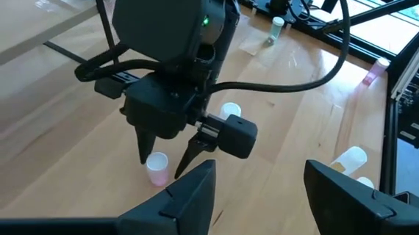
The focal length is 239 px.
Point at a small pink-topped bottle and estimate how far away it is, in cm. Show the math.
Position in the image: (156, 168)
Opposite edges: (146, 169), (167, 169)
Size in the image = 167 − 146 = 21 px
Physical size ≈ 2.6 cm
Depth = focal length × physical size / size in the image = 239 × 2.6 / 21 = 29.6 cm
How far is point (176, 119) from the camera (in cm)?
19.5
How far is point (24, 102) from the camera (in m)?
0.375
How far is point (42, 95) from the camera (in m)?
0.389
